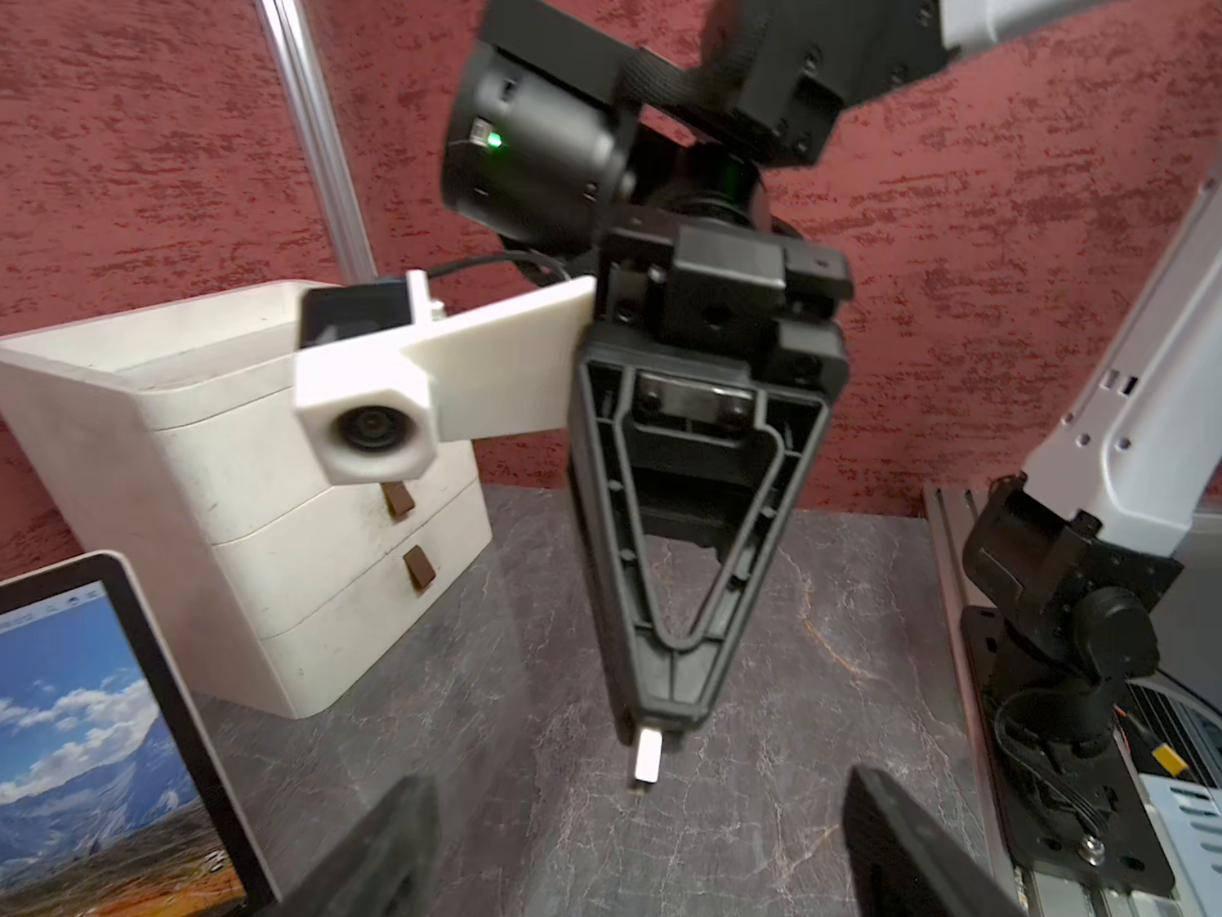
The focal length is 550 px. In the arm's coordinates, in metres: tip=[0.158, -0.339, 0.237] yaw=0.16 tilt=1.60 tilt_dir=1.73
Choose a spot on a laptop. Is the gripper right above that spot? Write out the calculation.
Laptop: pixel (62, 852)
Going straight down, the gripper lands: below the image
Error right in the image ~ -0.292 m
Error up in the image ~ 0.102 m
Image right, in the arm's axes = (cos(yaw), sin(yaw)) = (cos(0.16), sin(0.16)) = (0.987, 0.159)
Image up, in the arm's axes = (-sin(yaw), cos(yaw)) = (-0.159, 0.987)
Move = error right * image right + error up * image up = -0.292 * (0.987, 0.159) + 0.102 * (-0.159, 0.987) = (-0.304, 0.054) m
Target = tip + move = (0.158, -0.339) + (-0.304, 0.054) = (-0.146, -0.285) m
Length of the move = sqrt((-0.304)**2 + 0.054**2) = 0.309 m
Lined up (within 0.02 m)? 0.309 >= 0.02, so no
